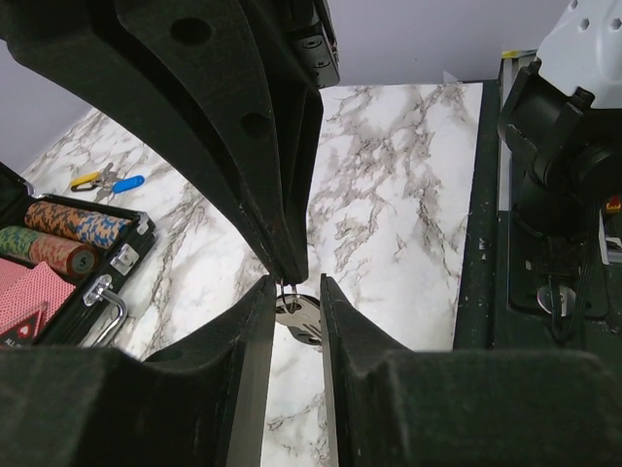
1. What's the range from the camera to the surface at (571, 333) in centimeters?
Approximately 28.7 cm
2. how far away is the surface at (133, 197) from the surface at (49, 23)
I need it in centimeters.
Approximately 49.6 cm
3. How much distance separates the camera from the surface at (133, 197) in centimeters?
Approximately 52.7 cm
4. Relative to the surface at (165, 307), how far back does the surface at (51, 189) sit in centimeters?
Approximately 19.2 cm
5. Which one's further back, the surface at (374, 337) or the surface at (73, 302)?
The surface at (73, 302)
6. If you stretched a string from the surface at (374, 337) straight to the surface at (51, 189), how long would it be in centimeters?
Approximately 66.2 cm
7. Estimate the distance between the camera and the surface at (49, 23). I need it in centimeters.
Approximately 7.3 cm
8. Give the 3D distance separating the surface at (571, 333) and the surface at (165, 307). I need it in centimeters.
Approximately 36.8 cm
